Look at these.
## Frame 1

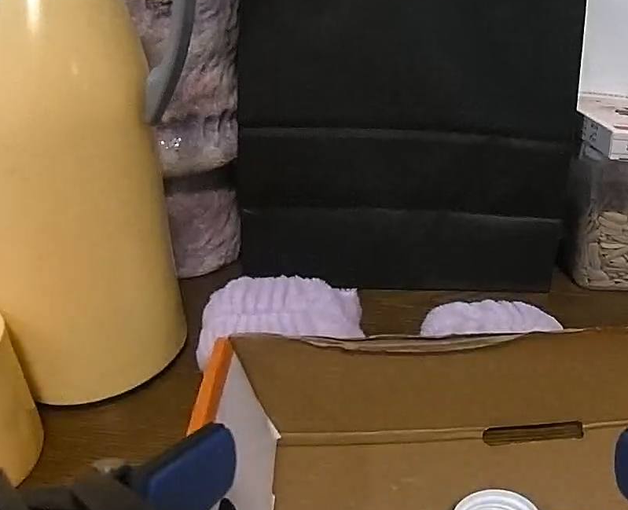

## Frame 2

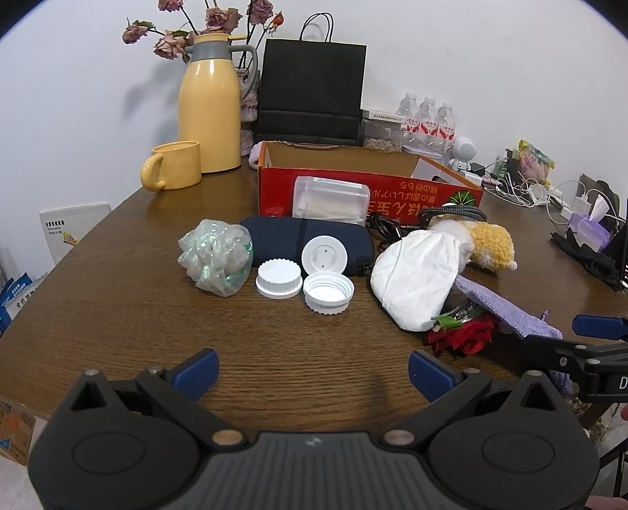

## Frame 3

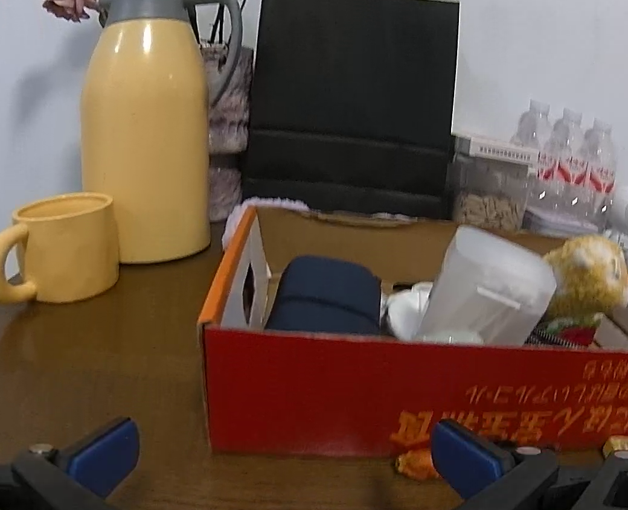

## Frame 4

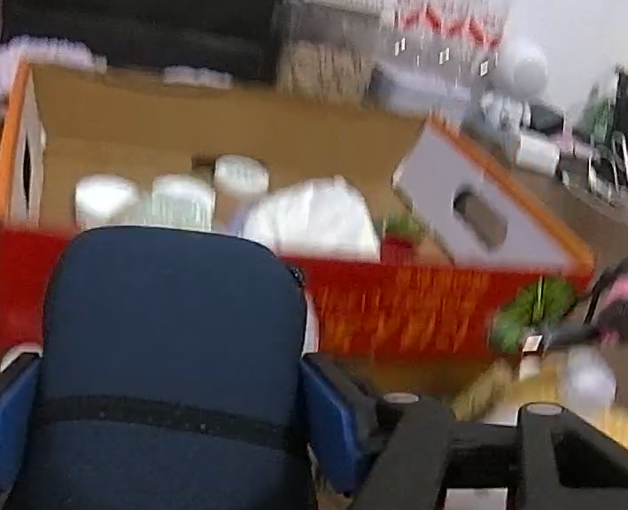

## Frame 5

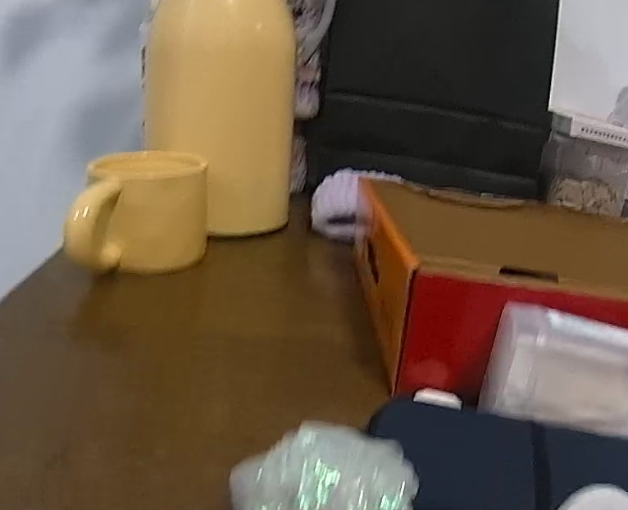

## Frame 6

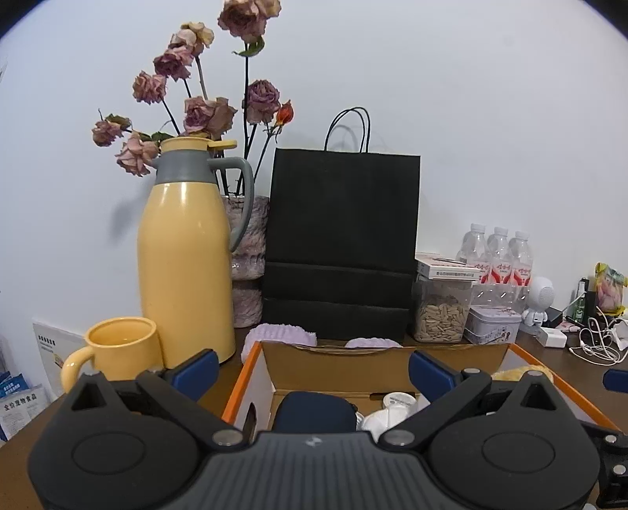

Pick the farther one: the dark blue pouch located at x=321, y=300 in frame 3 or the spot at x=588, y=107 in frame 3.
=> The spot at x=588, y=107 in frame 3.
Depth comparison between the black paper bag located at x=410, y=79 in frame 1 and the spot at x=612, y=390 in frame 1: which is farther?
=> The black paper bag located at x=410, y=79 in frame 1 is more distant.
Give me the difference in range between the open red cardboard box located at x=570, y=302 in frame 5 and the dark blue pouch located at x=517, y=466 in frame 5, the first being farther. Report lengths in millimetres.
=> I'd say 69mm.
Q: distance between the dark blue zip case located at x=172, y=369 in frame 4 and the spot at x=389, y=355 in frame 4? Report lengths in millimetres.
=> Straight line: 232mm.
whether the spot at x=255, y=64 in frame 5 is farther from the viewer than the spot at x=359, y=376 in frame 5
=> yes
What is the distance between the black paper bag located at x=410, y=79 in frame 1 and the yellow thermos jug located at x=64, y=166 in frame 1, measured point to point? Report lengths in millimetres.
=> Roughly 242mm in a straight line.
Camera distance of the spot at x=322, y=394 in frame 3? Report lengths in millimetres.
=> Depth: 183mm.
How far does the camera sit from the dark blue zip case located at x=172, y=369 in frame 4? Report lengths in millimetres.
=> Depth: 119mm.
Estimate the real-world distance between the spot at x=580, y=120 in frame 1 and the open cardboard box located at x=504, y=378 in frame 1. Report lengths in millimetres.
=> Looks like 221mm.
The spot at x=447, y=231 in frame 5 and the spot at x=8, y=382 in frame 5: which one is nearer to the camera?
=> The closer one is the spot at x=8, y=382 in frame 5.
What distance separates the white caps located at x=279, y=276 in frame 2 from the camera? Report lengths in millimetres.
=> 242mm.
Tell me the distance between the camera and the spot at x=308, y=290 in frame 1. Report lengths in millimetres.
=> The camera is 341mm from the spot at x=308, y=290 in frame 1.
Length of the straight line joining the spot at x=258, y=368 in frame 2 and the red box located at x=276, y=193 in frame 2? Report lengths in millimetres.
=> Roughly 227mm.
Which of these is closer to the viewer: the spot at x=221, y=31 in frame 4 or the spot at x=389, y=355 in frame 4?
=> The spot at x=389, y=355 in frame 4 is in front.
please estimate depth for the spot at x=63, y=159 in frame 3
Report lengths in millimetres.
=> About 668mm.
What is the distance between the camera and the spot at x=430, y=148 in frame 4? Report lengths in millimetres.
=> Somewhere near 522mm.
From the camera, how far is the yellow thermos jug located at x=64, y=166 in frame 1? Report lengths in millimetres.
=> About 291mm.
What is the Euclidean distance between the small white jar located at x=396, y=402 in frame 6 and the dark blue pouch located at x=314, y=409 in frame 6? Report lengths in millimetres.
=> They're about 112mm apart.
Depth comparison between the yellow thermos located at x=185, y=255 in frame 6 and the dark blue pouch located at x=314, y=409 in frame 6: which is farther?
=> It would be the yellow thermos.
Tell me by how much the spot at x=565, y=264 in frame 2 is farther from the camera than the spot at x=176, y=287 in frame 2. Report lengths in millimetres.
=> Approximately 126mm.
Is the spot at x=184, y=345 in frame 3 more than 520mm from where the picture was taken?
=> no
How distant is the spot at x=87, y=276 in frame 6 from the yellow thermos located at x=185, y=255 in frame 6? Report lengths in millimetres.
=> Somewhere around 576mm.
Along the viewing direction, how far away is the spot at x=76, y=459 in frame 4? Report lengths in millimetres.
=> That's 104mm.
